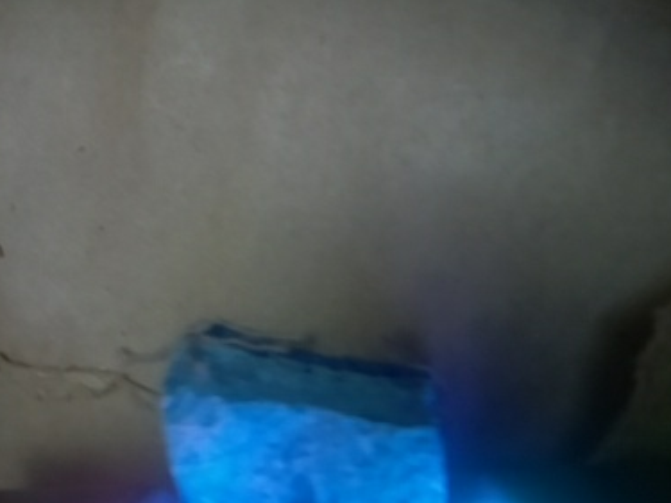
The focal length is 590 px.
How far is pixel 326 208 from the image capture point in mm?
72

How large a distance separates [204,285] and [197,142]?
1.8 centimetres

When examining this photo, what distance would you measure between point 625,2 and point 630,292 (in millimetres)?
36

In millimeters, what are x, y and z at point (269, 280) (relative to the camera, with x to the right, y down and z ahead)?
(-8, 3, 72)

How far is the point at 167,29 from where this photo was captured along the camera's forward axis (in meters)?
0.074

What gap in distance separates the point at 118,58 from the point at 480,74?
44 mm

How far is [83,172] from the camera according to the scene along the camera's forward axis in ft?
0.238

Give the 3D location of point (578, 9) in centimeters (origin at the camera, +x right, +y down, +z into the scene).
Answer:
(3.0, -3.0, 7.6)

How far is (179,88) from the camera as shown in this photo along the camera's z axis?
0.073 metres

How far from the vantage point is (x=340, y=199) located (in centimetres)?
7.3

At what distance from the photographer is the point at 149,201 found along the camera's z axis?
7.2cm

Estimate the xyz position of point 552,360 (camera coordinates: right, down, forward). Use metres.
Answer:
(0.026, 0.013, 0.072)

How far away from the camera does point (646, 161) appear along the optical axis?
0.074m

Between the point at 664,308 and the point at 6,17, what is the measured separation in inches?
3.55

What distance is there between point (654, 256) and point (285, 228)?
0.147 feet

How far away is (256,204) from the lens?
0.237ft

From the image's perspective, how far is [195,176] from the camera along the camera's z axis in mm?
73

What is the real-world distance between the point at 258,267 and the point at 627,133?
4.8 cm
